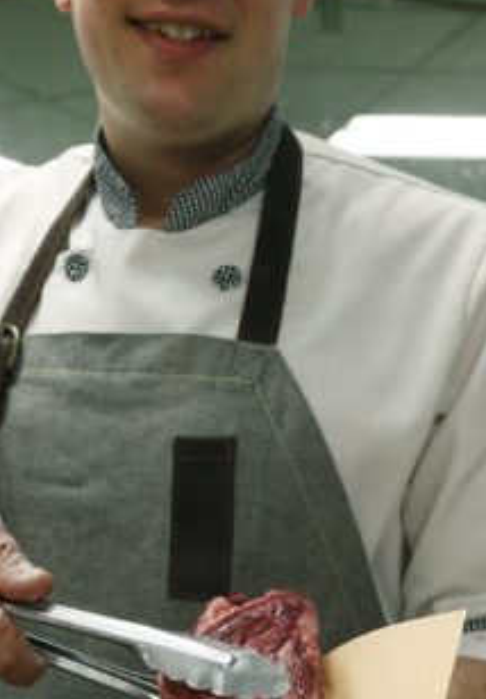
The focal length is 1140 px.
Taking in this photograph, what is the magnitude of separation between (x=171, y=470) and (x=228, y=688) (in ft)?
1.17

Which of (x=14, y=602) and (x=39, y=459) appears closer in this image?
(x=14, y=602)

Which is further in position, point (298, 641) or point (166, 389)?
point (166, 389)

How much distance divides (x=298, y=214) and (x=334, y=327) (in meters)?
0.17

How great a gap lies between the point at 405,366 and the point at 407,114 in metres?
2.68

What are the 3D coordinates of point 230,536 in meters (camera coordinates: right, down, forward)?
(-0.01, 0.19, 1.17)

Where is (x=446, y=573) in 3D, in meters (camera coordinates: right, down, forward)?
(0.22, 0.24, 1.23)

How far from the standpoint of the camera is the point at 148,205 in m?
1.41

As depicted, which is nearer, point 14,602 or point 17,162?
point 14,602

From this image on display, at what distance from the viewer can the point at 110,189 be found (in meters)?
1.41

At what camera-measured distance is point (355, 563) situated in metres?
1.21

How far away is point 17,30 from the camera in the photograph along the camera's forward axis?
3536 mm

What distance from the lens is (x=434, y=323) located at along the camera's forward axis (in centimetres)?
126

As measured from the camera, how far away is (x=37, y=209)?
4.87 feet

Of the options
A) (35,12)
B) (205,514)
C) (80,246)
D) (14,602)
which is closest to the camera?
(14,602)

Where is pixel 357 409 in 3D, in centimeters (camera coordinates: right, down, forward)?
(12, 7, 123)

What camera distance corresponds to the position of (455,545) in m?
1.22

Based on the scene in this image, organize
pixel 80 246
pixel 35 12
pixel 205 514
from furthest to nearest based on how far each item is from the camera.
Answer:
pixel 35 12
pixel 80 246
pixel 205 514

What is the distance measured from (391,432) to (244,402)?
0.16 metres

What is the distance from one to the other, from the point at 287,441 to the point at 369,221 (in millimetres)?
307

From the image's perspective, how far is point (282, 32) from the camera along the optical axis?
51.6 inches

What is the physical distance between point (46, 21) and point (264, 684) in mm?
3034

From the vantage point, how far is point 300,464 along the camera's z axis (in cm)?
120
